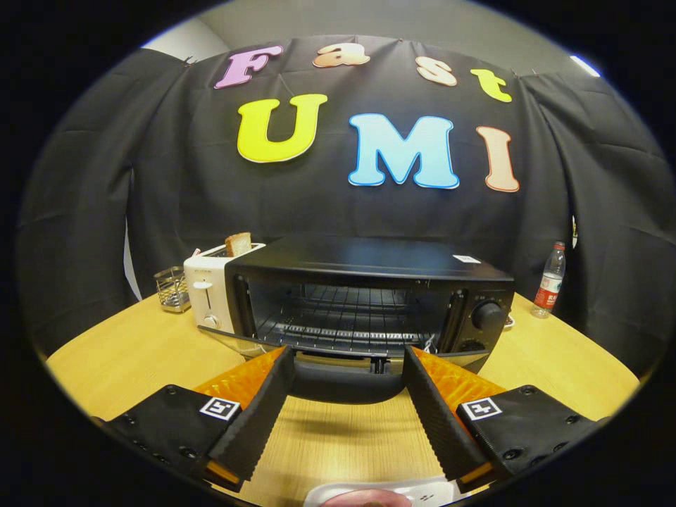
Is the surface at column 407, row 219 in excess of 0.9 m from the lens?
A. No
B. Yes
A
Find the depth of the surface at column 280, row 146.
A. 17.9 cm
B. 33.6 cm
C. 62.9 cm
C
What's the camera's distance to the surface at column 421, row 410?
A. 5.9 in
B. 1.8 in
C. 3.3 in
C
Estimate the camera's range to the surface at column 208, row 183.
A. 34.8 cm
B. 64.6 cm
B
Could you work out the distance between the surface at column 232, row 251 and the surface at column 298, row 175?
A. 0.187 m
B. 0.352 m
B
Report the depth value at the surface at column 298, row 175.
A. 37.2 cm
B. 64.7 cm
B
